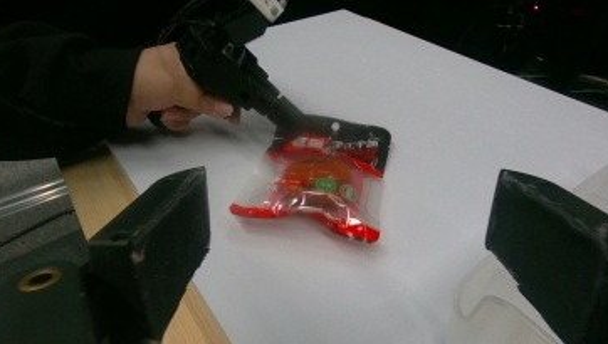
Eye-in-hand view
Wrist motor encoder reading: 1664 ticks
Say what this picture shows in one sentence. It shows a hand holding a black device against a shiny red and black packet on a white table, seen between two dark gripper jaws.
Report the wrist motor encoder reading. 1664 ticks
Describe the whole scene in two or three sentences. A red and black snack-style packet with a clear section lies on a white tabletop. A hand in a dark sleeve holds a black device whose tip reaches the packet. Two dark gripper jaws frame the view, and part of a clear plastic object shows at the lower right.
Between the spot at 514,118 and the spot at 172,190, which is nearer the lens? the spot at 172,190
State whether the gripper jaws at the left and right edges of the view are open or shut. Open
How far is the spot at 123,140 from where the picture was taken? 388 mm
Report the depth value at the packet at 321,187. 303 mm
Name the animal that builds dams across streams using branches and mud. The beaver
